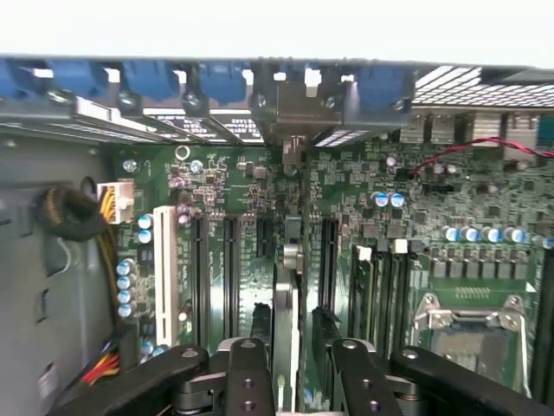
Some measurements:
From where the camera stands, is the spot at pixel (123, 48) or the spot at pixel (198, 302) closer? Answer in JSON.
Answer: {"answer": "spot at pixel (123, 48)"}
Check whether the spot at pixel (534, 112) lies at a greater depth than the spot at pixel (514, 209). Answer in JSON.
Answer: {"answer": false}
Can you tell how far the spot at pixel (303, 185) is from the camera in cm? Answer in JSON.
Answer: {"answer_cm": 21.2}
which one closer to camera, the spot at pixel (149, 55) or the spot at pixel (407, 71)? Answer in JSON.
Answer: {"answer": "spot at pixel (149, 55)"}
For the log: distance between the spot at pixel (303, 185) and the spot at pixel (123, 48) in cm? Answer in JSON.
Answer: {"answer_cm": 15.8}
